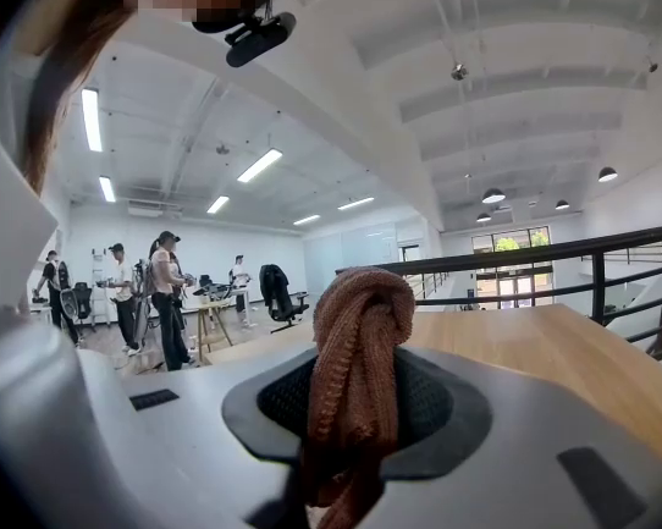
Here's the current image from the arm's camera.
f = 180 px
* **est. distance the surface at (508, 291) to the surface at (519, 163):** 16.4 ft.
* **the surface at (508, 291) distance from viewpoint:** 17.7 ft.
* **foreground pick, the surface at (363, 142) vs the surface at (221, 130):** The surface at (363, 142).
* **measured depth of the surface at (270, 120):** 9.0 ft.
